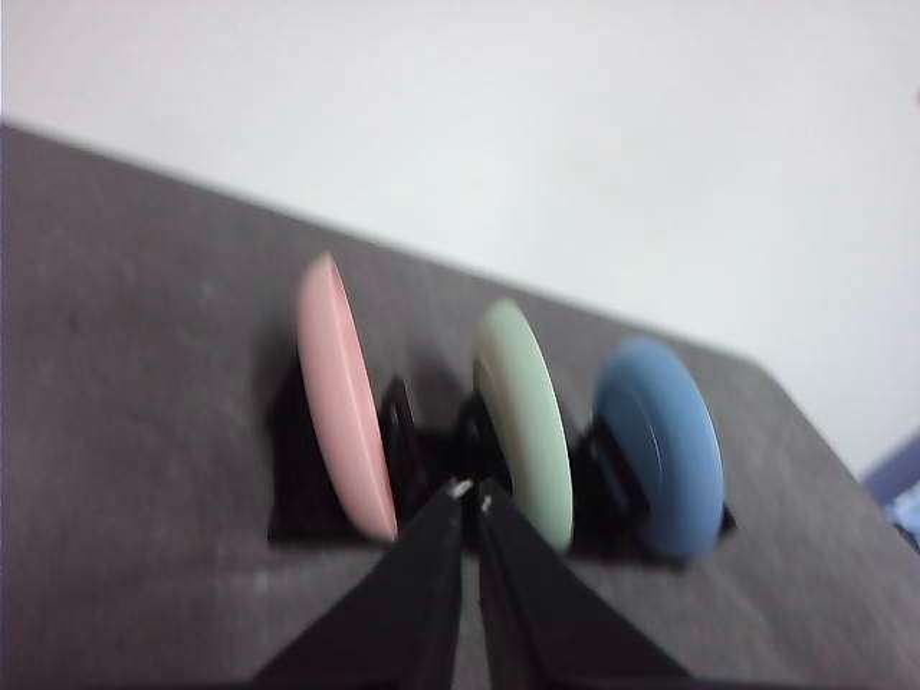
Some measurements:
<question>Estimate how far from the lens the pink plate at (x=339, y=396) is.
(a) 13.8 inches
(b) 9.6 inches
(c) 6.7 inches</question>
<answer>a</answer>
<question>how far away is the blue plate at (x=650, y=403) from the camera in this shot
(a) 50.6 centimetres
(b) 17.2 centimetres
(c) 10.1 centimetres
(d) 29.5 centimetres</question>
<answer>a</answer>
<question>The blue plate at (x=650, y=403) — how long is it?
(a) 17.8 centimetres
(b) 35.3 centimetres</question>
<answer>a</answer>
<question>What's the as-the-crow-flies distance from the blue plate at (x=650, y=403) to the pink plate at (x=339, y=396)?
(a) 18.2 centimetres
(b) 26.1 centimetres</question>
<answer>b</answer>
